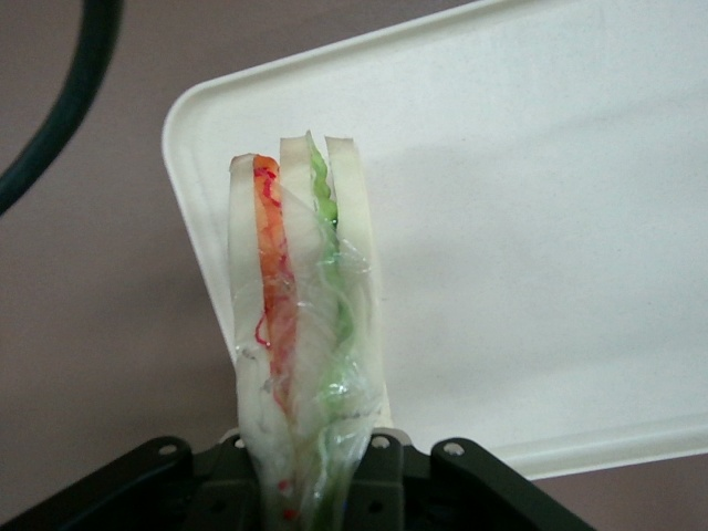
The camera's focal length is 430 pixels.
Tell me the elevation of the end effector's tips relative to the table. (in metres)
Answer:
Approximately 0.097 metres.
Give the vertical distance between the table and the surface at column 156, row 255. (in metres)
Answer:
Approximately 0.000 metres.
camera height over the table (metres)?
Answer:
Approximately 0.241 metres.
